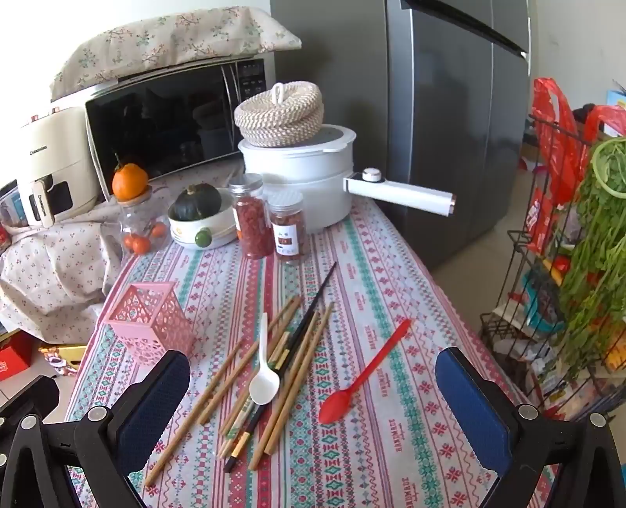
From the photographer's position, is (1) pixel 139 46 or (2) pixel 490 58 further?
(2) pixel 490 58

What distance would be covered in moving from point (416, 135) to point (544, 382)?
1.795ft

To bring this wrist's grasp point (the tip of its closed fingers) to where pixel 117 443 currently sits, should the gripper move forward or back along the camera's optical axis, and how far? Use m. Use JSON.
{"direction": "back", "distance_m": 0.079}

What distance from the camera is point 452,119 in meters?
0.626

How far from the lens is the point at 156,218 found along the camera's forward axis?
1.888 feet

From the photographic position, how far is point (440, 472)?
20.8 cm

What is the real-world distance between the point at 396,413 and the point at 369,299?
0.617 feet

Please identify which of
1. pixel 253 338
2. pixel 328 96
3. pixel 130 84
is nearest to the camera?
pixel 253 338

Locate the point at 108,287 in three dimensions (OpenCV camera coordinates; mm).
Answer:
(-561, 68, 638)

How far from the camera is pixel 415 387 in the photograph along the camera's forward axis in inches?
11.77

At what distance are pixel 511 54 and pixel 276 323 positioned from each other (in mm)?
1199

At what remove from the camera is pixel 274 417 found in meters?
0.279

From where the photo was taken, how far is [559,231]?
0.265m

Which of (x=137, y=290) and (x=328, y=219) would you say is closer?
(x=137, y=290)

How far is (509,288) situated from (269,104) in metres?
0.984

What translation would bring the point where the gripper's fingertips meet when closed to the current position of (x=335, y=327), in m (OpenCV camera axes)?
(0.027, 0.053, 0.262)

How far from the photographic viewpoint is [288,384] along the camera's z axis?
1.038 ft

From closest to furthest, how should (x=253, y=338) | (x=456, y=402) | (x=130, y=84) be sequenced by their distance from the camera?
(x=456, y=402)
(x=253, y=338)
(x=130, y=84)

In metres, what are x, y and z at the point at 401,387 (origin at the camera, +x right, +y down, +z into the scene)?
(0.101, 0.146, 0.304)

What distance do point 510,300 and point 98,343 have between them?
737 mm

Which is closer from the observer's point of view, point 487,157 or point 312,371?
point 312,371

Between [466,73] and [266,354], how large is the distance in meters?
0.818

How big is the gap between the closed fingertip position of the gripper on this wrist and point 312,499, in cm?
20.2

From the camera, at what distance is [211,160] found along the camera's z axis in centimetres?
67.4

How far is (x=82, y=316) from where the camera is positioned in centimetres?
65.1

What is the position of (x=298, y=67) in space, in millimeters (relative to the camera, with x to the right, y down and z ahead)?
(-52, -623, 767)

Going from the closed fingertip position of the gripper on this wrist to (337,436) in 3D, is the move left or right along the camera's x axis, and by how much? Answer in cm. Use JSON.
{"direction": "right", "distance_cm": 2.3}
